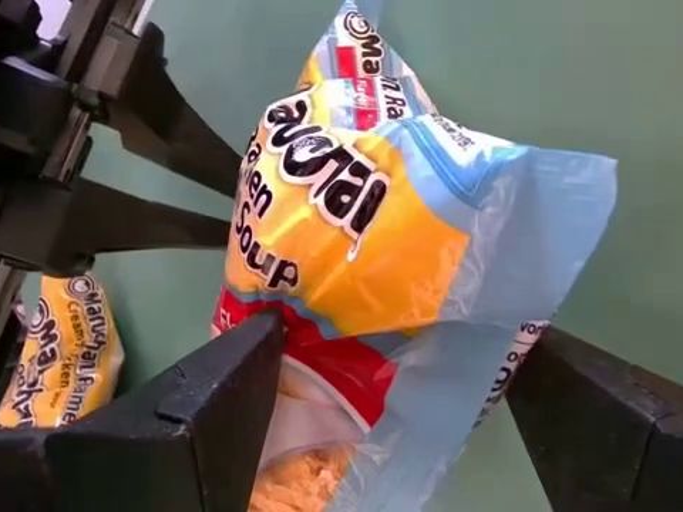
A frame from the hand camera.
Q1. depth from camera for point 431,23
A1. 5.9 inches

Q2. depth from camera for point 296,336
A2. 4.1 inches

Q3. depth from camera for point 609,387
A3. 2.7 inches

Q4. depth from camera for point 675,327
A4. 4.1 inches

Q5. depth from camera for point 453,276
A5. 3.4 inches

